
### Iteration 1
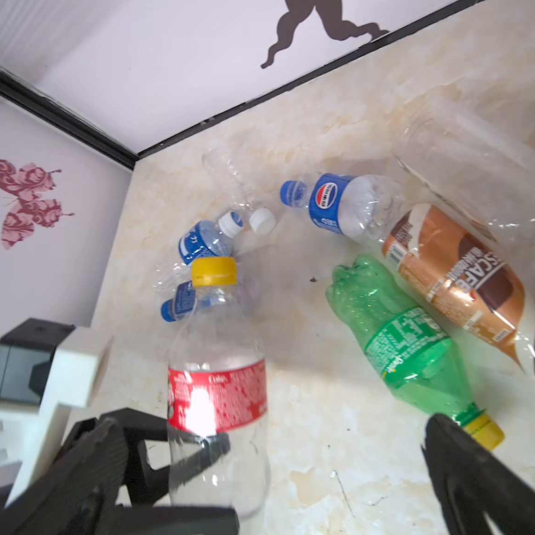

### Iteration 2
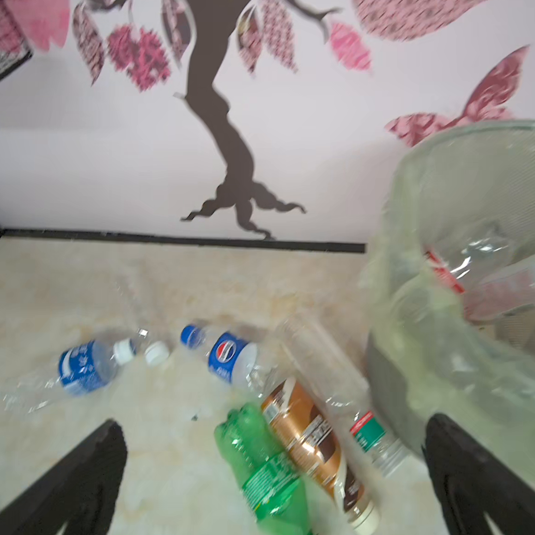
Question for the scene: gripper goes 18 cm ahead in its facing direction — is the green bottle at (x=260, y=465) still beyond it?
Nope.
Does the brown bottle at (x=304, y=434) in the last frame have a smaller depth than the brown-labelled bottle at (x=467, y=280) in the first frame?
Nope.
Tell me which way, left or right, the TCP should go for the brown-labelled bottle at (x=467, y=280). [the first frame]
right
